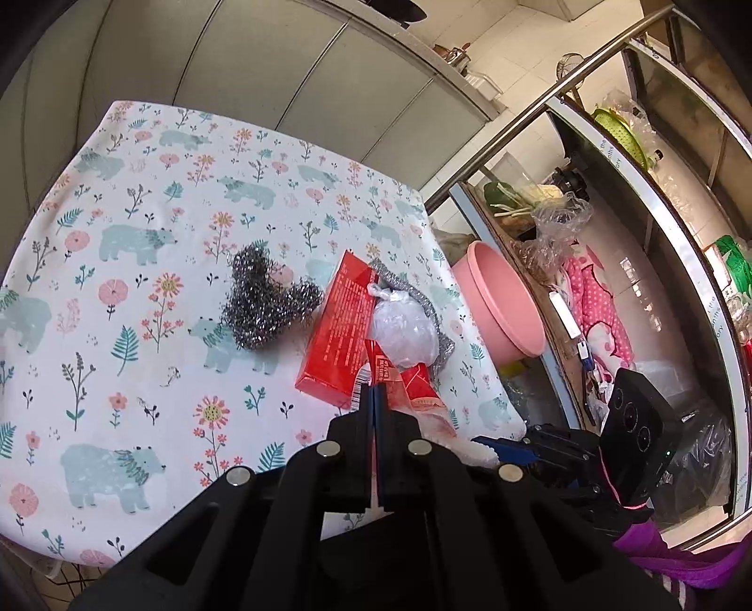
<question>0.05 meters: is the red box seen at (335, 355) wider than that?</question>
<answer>no</answer>
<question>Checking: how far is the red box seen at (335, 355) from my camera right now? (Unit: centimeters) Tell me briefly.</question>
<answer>Along the camera's viewing axis, the red box seen at (335, 355) is 19.3 centimeters out.</answer>
